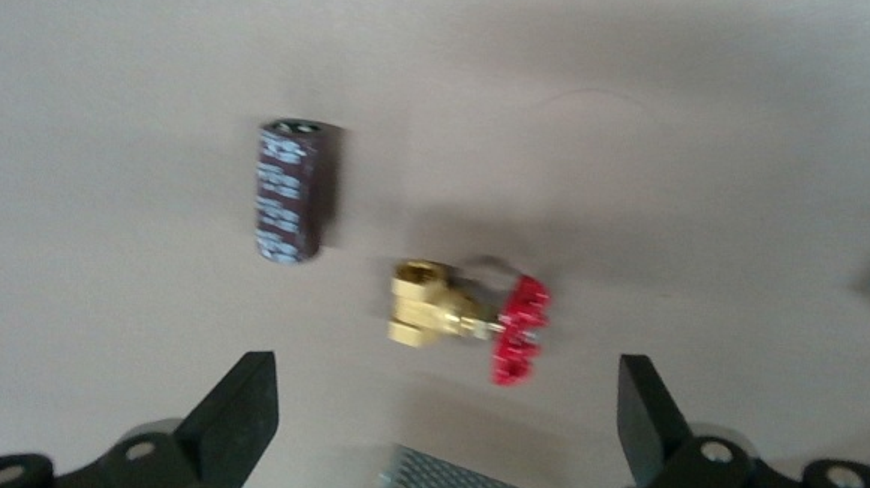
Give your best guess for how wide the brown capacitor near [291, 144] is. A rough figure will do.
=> The brown capacitor near [291, 144]: about 3 cm.
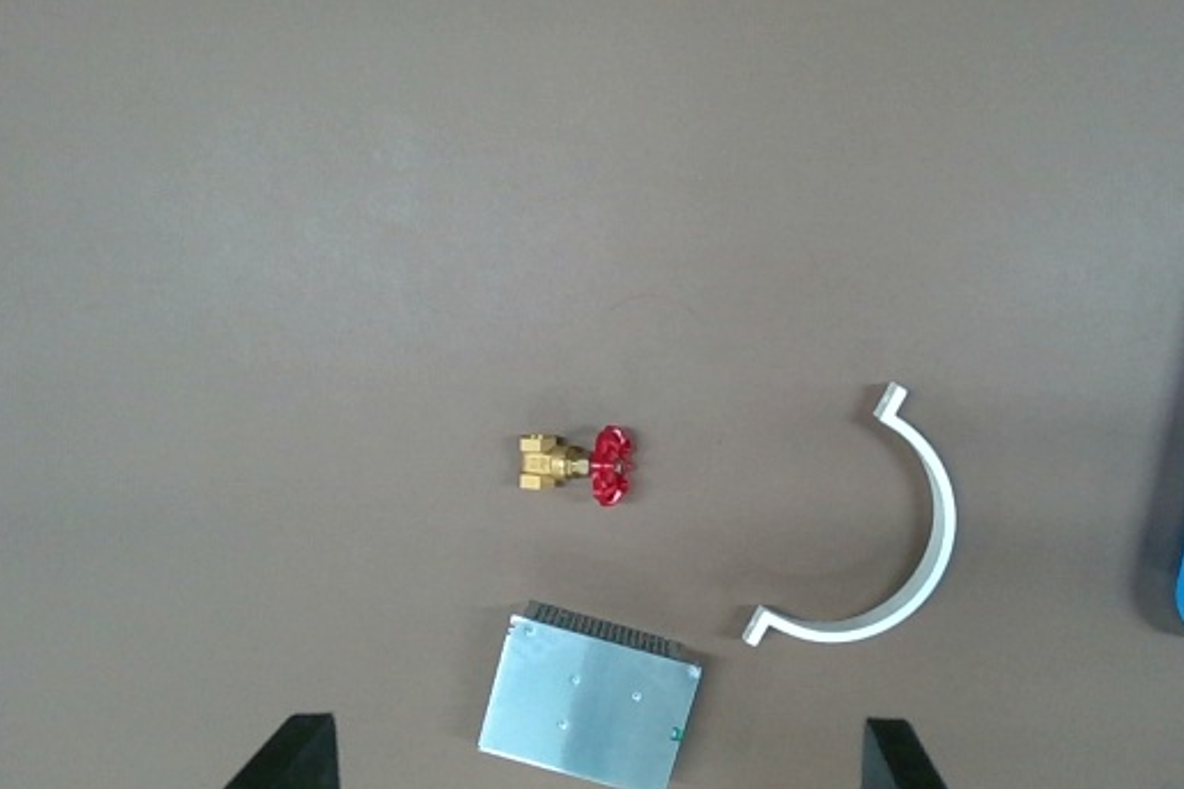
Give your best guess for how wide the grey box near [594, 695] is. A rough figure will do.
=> The grey box near [594, 695]: about 13 cm.
